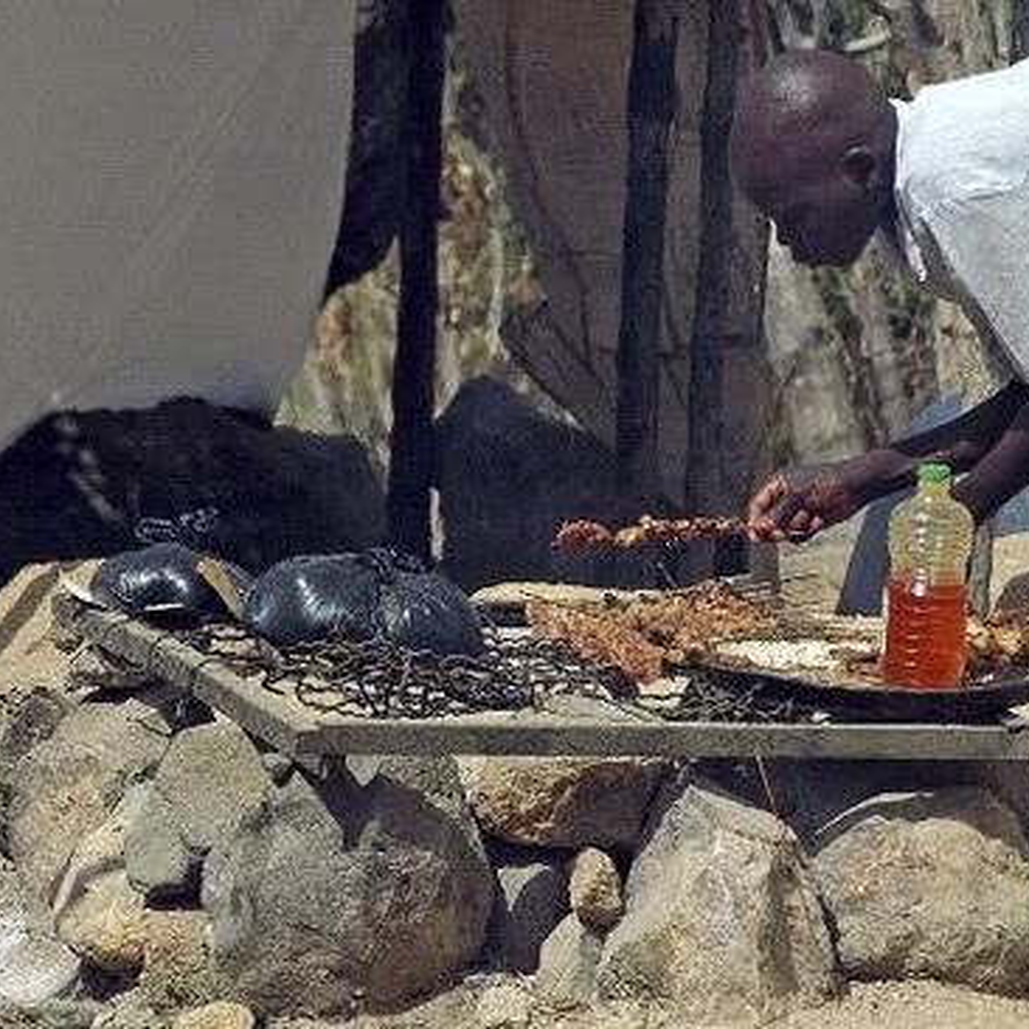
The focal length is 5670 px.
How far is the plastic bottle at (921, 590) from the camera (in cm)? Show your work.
Opposite edges: (932, 463), (922, 689)
Physical size ~ 35.2 cm
Apparent size = sqrt((932 - 922)**2 + (689 - 463)**2) = 226 px
Depth = focal length * physical size / apparent size = 5670 * 35.2 / 226 = 883.1 cm
